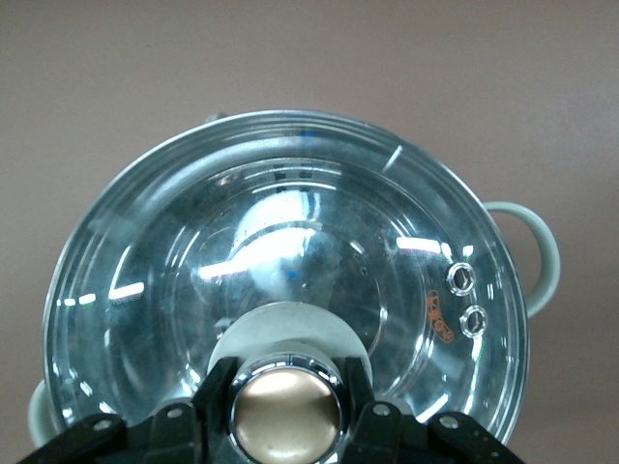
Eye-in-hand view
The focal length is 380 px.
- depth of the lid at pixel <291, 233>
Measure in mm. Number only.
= 195
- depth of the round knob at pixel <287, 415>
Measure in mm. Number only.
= 133
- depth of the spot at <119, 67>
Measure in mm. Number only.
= 321
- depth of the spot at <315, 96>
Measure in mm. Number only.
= 323
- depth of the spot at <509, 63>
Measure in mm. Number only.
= 321
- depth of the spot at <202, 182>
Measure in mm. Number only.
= 190
